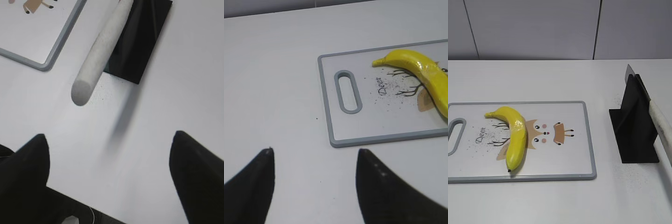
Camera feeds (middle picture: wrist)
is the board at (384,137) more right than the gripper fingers yes
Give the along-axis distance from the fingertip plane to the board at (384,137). ~22.8 centimeters
